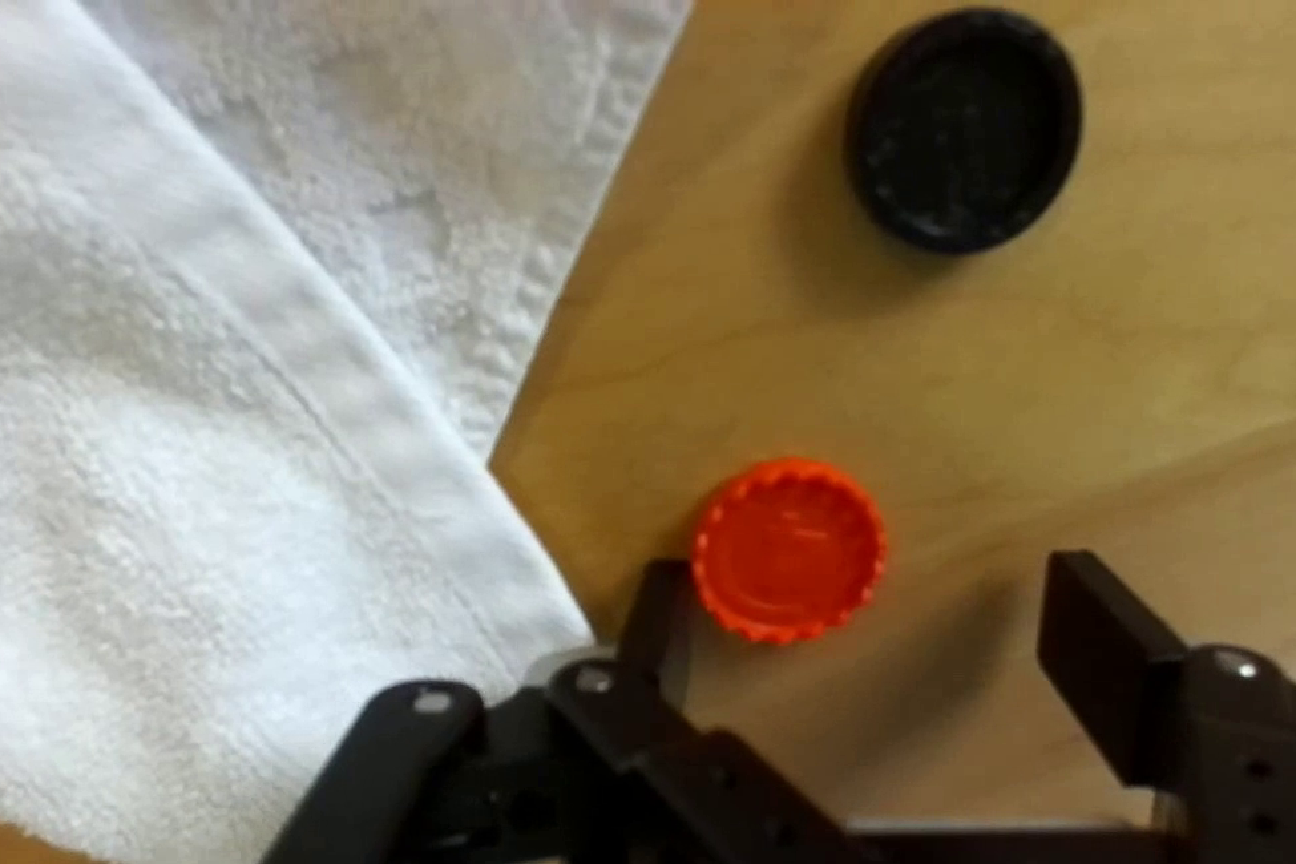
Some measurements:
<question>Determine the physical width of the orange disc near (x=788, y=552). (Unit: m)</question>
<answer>about 0.031 m</answer>
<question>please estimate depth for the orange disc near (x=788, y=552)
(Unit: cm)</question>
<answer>about 15.6 cm</answer>
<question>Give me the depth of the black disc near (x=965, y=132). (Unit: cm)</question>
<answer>about 13.0 cm</answer>
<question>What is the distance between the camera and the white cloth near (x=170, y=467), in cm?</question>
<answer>about 12.8 cm</answer>
